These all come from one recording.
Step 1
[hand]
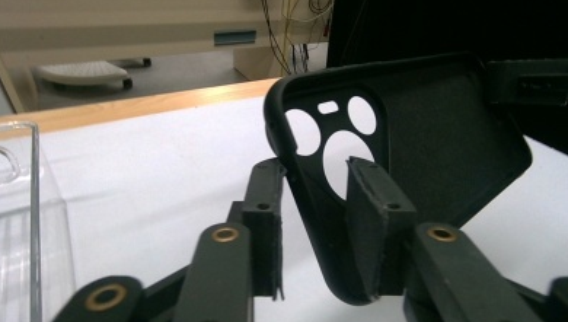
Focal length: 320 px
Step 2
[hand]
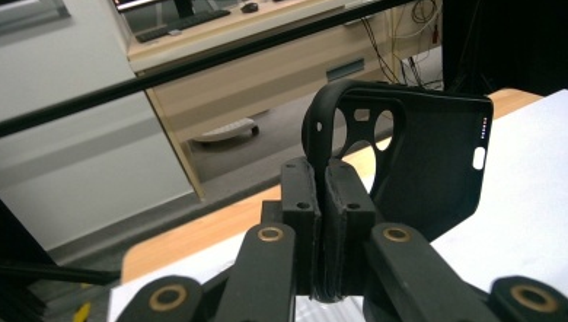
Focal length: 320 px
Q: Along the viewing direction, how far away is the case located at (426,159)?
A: around 14.4 cm
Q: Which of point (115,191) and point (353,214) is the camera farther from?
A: point (115,191)
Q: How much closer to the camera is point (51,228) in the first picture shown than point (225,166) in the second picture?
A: 156.3 cm
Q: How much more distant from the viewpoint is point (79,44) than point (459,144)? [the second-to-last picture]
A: around 102.6 cm
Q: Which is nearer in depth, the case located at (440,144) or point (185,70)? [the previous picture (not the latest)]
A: the case located at (440,144)
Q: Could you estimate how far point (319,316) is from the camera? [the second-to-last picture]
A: around 20.9 cm
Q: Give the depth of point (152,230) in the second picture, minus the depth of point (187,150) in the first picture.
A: 115.2 cm
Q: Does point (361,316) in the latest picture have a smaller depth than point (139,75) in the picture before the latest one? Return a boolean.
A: true
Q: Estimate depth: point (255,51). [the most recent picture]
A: around 104.3 cm
